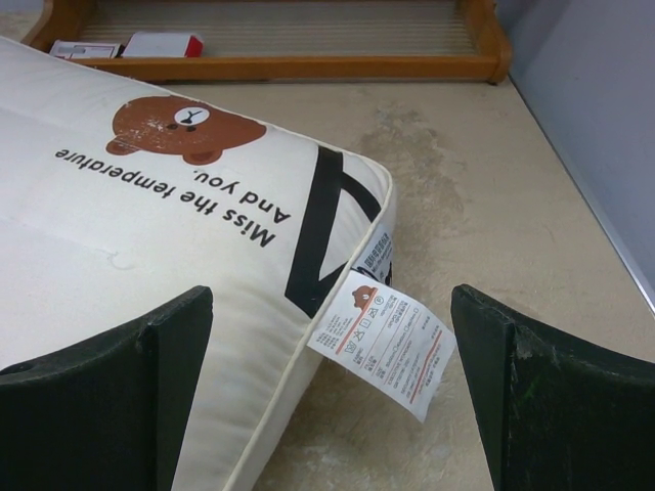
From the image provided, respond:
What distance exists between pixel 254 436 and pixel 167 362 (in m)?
0.076

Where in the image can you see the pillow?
[143,235]

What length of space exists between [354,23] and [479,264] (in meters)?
0.368

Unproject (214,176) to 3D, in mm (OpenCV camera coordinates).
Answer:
(-65, -41, 219)

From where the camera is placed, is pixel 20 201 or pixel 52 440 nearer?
pixel 52 440

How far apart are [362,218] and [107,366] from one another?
0.551 ft

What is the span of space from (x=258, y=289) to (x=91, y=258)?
80 mm

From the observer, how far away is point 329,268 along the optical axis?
0.211 metres

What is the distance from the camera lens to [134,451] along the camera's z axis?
0.301 ft

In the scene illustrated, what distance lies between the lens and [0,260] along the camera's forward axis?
0.190 meters

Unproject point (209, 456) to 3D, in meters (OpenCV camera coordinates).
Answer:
(-0.049, 0.081, 0.157)

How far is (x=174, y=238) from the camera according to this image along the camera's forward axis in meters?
0.194

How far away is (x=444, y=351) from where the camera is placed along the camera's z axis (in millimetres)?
212

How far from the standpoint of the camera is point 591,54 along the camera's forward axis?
37.8 cm

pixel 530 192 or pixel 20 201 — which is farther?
pixel 530 192

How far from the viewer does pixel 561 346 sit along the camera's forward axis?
0.087 meters

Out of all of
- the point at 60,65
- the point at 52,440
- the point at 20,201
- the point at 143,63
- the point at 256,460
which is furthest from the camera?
the point at 143,63

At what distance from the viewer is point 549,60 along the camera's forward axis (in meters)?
0.440
